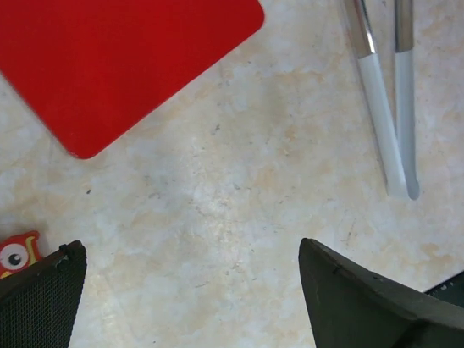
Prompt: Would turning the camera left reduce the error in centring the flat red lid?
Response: Yes.

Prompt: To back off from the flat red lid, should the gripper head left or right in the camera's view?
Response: Right.

